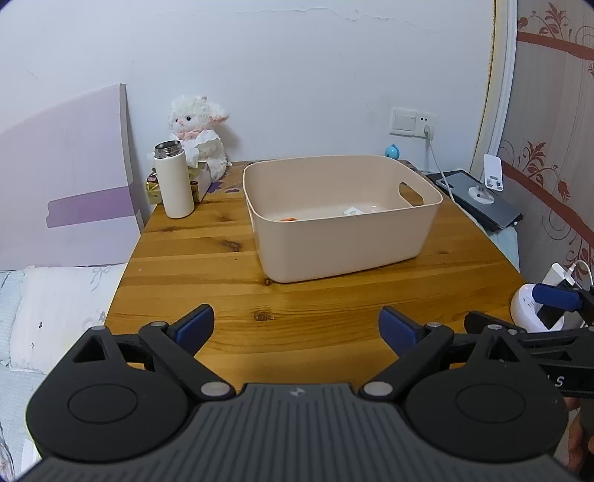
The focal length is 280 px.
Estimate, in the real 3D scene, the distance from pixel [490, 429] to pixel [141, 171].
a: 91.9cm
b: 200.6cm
a
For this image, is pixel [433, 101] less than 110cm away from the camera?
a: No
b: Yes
b
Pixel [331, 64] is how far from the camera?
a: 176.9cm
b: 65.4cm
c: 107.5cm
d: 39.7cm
b
